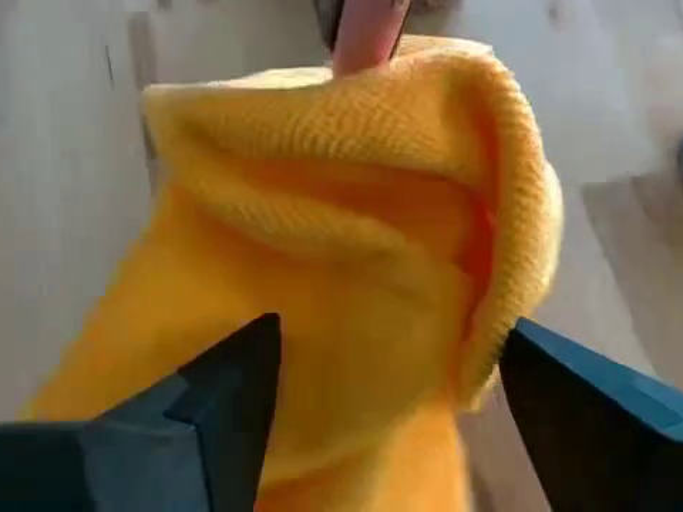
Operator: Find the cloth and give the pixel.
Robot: 343,270
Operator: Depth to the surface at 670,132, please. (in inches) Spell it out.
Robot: eight inches
